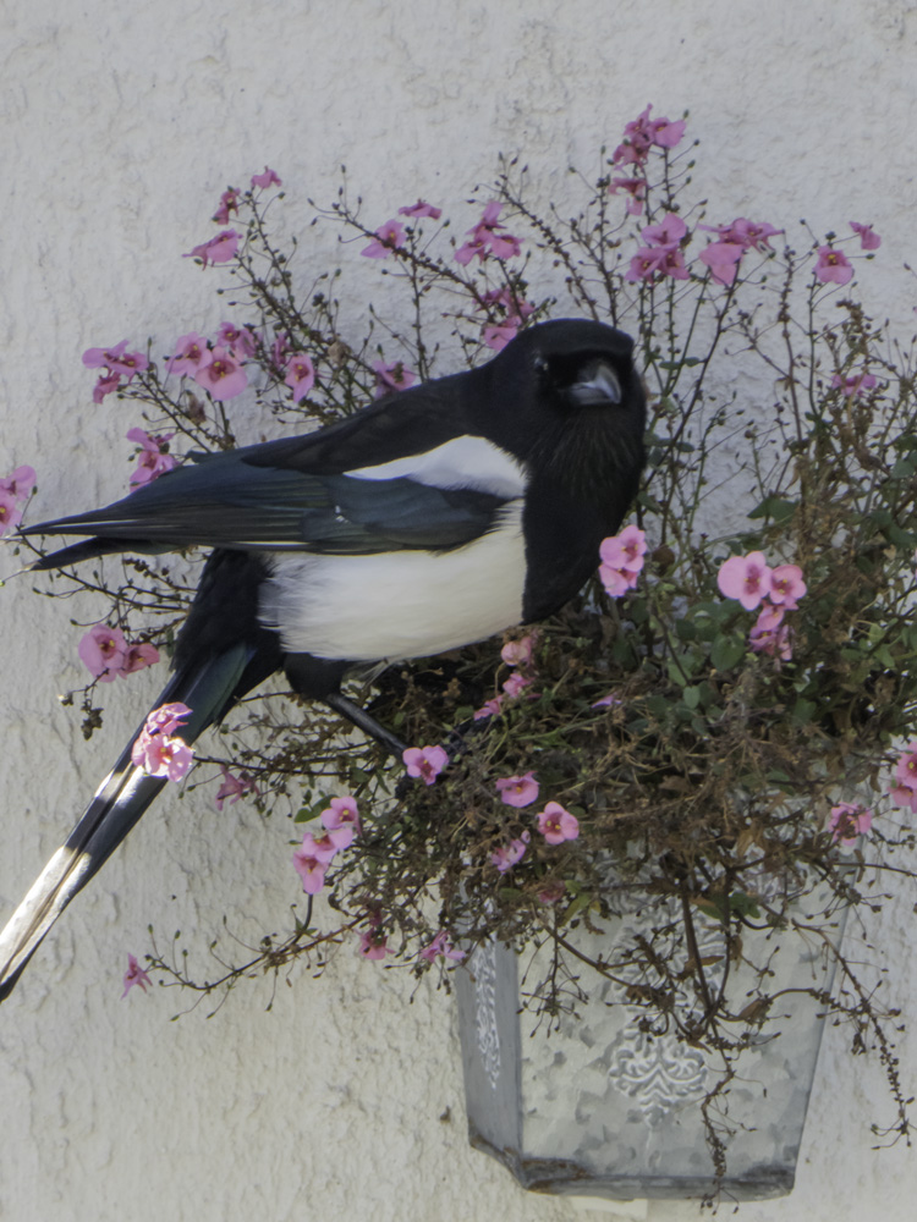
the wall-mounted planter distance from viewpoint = 82.9 centimetres
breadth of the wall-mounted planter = 13.5 centimetres
